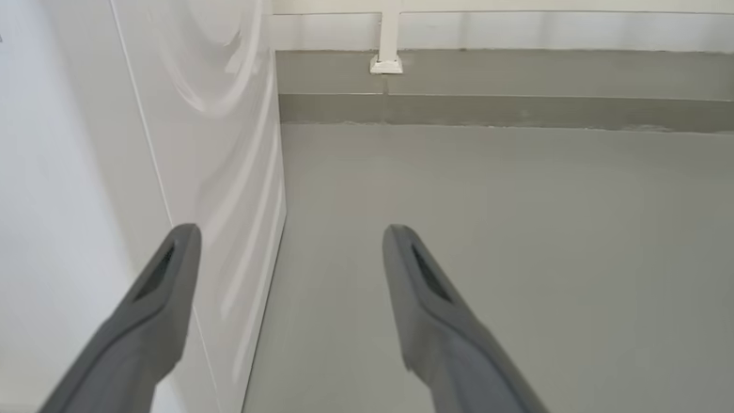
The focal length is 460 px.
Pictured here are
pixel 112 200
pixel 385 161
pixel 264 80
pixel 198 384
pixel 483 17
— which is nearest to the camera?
pixel 112 200

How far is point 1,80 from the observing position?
0.506ft

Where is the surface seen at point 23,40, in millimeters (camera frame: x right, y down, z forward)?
(-127, -61, 145)

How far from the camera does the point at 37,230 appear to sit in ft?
0.68

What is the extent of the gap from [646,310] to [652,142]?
42.9 cm

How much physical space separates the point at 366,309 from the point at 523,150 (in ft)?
1.55

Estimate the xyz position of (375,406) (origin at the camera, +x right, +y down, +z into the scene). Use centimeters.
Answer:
(0.6, 21.2, 51.9)

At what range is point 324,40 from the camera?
1051 mm

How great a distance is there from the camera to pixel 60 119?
16.7 centimetres

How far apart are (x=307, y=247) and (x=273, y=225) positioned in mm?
86

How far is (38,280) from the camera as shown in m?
0.23

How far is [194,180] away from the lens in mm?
303

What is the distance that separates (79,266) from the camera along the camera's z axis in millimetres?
223

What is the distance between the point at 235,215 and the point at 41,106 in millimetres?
262

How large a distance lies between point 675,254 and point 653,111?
0.39 m

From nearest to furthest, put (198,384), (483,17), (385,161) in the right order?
(198,384)
(385,161)
(483,17)

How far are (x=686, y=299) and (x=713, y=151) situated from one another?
1.305 ft

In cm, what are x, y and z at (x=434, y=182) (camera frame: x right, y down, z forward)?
(11.2, -4.2, 82.8)

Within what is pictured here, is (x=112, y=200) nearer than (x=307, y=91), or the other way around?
(x=112, y=200)

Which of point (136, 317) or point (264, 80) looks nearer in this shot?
point (136, 317)

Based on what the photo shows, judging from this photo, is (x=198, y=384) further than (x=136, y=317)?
Yes

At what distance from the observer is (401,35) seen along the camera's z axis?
3.569 feet

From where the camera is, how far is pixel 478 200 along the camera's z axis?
79.6 centimetres
